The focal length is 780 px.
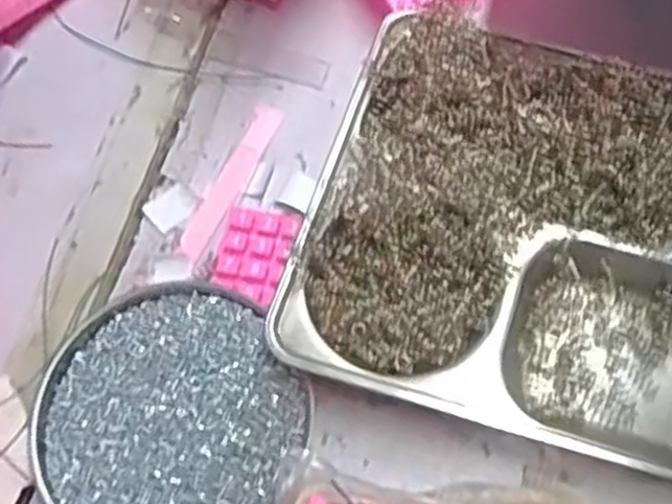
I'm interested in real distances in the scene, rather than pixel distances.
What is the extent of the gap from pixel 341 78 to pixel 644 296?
22.2cm

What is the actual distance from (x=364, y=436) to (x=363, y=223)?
0.366 feet

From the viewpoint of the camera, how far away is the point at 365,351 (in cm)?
39.1

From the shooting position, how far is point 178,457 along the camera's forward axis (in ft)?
1.33

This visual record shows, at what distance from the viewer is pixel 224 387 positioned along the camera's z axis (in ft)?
1.35

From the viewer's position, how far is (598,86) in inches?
15.75

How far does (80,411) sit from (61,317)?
0.166 ft

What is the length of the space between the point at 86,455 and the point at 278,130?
0.21 metres

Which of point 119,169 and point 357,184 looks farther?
point 119,169

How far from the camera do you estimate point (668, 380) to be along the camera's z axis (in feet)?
1.29

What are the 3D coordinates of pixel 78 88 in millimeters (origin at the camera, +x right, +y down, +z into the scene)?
(-150, -97, 486)

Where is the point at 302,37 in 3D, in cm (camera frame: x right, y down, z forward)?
(-1.9, -13.5, 49.6)

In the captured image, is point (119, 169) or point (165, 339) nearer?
point (165, 339)

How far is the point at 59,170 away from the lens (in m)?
0.47

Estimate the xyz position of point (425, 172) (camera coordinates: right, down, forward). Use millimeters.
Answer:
(46, -40, 386)

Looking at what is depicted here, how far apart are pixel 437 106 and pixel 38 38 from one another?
26.1 centimetres

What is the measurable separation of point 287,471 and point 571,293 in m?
0.17

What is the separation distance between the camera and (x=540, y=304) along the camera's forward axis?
402 mm

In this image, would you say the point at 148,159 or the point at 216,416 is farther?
the point at 148,159

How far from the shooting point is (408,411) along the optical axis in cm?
41.0

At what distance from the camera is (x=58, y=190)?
46.6 centimetres
